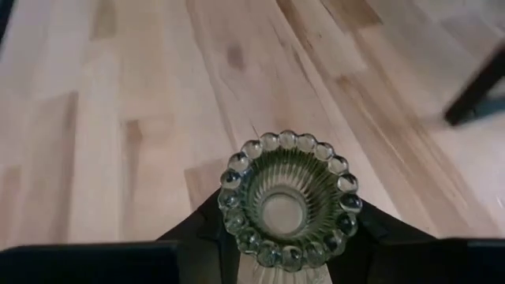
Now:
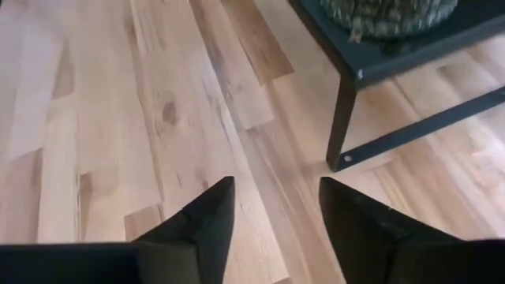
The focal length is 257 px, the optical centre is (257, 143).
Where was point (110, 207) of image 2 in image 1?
[165, 158]
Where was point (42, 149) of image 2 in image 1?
[76, 93]
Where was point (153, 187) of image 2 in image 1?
[221, 137]
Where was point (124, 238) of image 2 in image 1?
[187, 197]
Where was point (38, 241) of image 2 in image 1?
[72, 191]
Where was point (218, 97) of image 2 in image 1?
[295, 44]
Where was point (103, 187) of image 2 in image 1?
[156, 135]
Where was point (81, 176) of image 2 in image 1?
[127, 123]
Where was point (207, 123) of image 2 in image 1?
[283, 70]
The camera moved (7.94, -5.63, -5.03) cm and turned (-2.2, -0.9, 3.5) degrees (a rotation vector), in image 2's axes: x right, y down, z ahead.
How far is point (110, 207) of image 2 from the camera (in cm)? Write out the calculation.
Same point in image 1: (165, 158)
Lens distortion: small
With the camera's turn undone = (165, 158) rotated by (2.2, 0.9, -3.5) degrees = (170, 153)
Shift in x = 170 - 110 = 60 px
Pixels from centre = 170 - 257 = -87 px
Depth = (focal length * move right - pixels from centre * move ahead) / shift = (257 * 7.94 - (-87) * (-5.03)) / 60 = (2040.58 - 437.61) / 60 = 1602.97 / 60 = 26.7 cm
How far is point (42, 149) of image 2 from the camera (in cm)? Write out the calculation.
Same point in image 1: (76, 93)
Lens distortion: small
With the camera's turn undone = (76, 93) rotated by (2.2, 0.9, -3.5) degrees = (78, 94)
Shift in y = 94 - 149 = -55 px
Pixels from centre = 94 - 143 = -49 px
Depth = (focal length * move down - pixels from centre * move ahead) / shift = (257 * (-5.63) - (-49) * (-5.03)) / (-55) = (-1446.91 - 246.47) / (-55) = -1693.38 / (-55) = 30.8 cm
